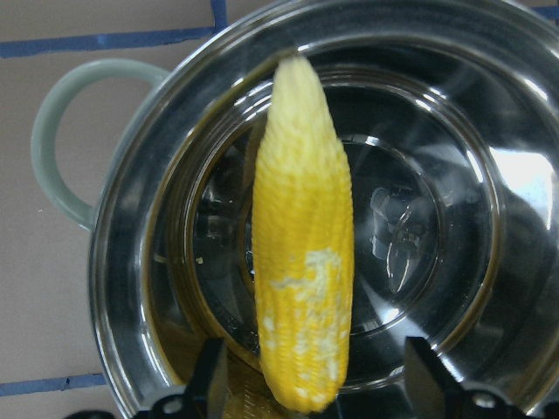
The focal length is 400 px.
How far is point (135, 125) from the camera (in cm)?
14.7
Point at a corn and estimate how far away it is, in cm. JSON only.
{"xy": [301, 194], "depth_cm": 17.0}
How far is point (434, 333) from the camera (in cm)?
26.6
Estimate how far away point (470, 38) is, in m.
0.16
